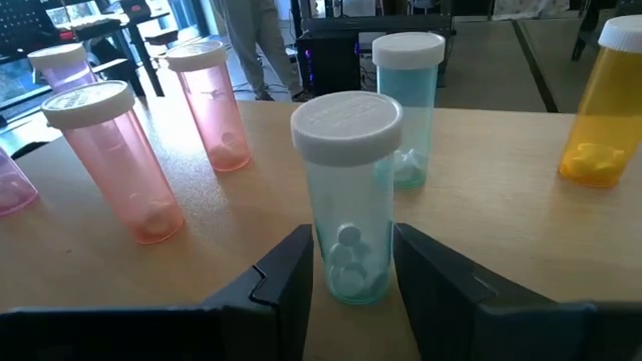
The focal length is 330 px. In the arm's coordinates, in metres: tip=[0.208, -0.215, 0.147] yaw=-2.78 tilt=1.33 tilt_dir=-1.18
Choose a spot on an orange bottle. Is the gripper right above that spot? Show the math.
Orange bottle: at (605, 136)
Going straight down, the gripper lands at: (359, 236)
Gap right in the picture ≈ 0.101 m
Gap up in the picture ≈ 0.036 m
Picture right, in the arm's axes = (cos(yaw), sin(yaw)) = (cos(-2.78), sin(-2.78)) = (-0.935, -0.354)
Picture up, in the arm's axes = (-sin(yaw), cos(yaw)) = (0.354, -0.935)
Move = gap right × picture right + gap up × picture up = 0.101 × (-0.935, -0.354) + 0.036 × (0.354, -0.935) = (-0.082, -0.069) m
Goal = tip + move = (0.208, -0.215) + (-0.082, -0.069) = (0.126, -0.284) m
Distance to move = √((-0.082)² + (-0.069)²) = 0.107 m
Lined up (within 0.02 m)? 0.107 ≥ 0.02, so no
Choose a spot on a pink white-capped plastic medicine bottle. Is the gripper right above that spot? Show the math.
Pink white-capped plastic medicine bottle: at (90, 111)
Going straight down, the gripper lands at: (359, 236)
Gap right in the picture ≈ -0.079 m
Gap up in the picture ≈ 0.015 m
Picture right, in the arm's axes = (cos(yaw), sin(yaw)) = (cos(-2.78), sin(-2.78)) = (-0.935, -0.354)
Picture up, in the arm's axes = (-sin(yaw), cos(yaw)) = (0.354, -0.935)
Move = gap right × picture right + gap up × picture up = -0.079 × (-0.935, -0.354) + 0.015 × (0.354, -0.935) = (0.079, 0.014) m
Goal = tip + move = (0.208, -0.215) + (0.079, 0.014) = (0.287, -0.201) m
Distance to move = √(0.079² + 0.014²) = 0.080 m
Lined up (within 0.02 m)? 0.080 ≥ 0.02, so no
